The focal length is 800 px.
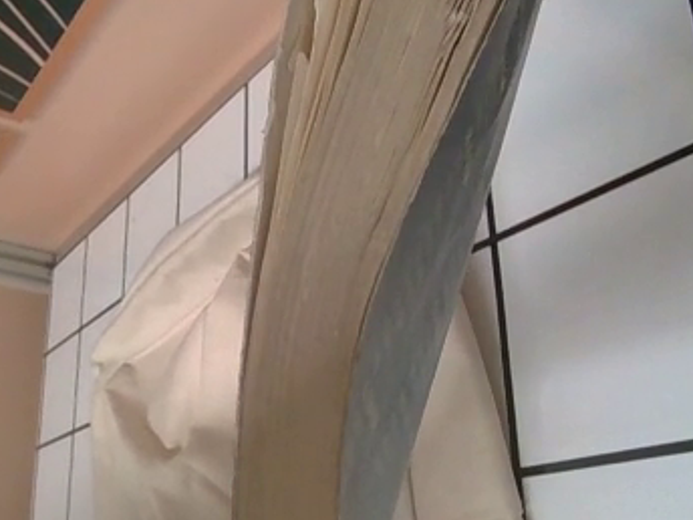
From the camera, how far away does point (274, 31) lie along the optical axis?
56.7cm

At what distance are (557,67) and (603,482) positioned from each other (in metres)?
0.170

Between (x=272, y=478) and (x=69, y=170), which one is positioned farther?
(x=69, y=170)

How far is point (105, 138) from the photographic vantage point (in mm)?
694

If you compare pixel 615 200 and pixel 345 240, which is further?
pixel 615 200

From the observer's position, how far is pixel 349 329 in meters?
0.064

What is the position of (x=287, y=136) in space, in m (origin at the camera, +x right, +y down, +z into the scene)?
(-0.005, -0.010, 0.065)

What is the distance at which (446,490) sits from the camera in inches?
12.40

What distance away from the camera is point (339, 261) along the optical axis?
0.064 metres

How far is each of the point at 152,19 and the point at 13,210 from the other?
349mm

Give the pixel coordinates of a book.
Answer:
(399, 244)

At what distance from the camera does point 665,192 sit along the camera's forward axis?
0.294 metres

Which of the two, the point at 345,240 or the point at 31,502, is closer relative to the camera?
the point at 345,240

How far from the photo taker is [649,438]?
0.901 feet

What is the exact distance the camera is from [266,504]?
0.063m

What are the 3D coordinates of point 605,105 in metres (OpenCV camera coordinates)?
(0.099, -0.058, 0.323)

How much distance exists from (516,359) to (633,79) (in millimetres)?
114

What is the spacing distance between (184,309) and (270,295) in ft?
1.400
